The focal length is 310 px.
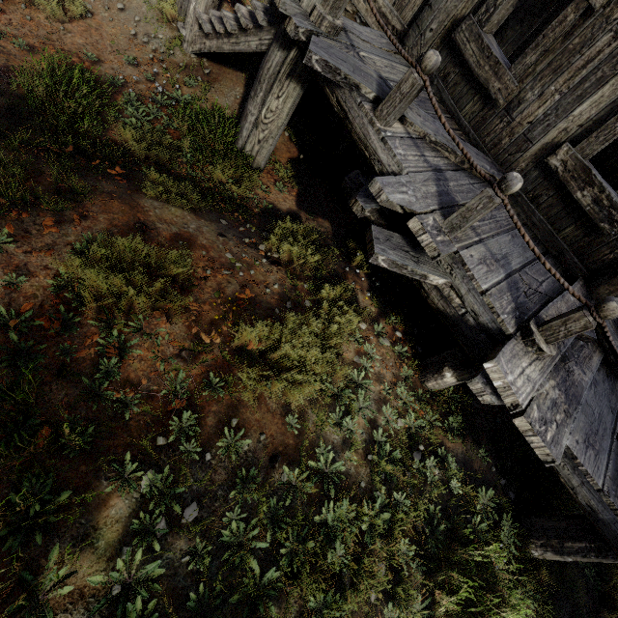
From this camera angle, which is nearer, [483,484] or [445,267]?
[445,267]

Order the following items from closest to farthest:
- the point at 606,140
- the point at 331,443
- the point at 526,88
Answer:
1. the point at 331,443
2. the point at 606,140
3. the point at 526,88

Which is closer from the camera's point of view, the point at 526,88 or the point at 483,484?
the point at 483,484

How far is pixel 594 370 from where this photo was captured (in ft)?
13.6

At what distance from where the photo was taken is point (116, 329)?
8.59 ft

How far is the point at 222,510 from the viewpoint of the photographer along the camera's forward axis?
2389 mm

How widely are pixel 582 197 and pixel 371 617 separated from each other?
5.41 meters

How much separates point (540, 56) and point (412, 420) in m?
5.12

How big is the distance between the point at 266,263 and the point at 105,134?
9.94ft

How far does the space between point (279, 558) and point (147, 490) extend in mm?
1173

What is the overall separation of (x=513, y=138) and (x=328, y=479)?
528cm

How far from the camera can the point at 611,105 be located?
3834 mm

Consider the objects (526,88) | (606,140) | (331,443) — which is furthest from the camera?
(526,88)

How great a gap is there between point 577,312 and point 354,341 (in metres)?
2.24

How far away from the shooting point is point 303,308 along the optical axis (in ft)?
12.6

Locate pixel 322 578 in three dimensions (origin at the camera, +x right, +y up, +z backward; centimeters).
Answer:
(11, -221, -253)

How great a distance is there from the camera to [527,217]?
4.69m

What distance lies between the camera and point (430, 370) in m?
4.14

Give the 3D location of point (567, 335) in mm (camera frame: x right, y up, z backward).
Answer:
(2545, -262, -3045)

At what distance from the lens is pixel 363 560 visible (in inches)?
105

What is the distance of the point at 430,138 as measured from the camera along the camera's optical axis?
4062mm

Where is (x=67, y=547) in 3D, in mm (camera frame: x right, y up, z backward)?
(-1352, -1335, -1727)
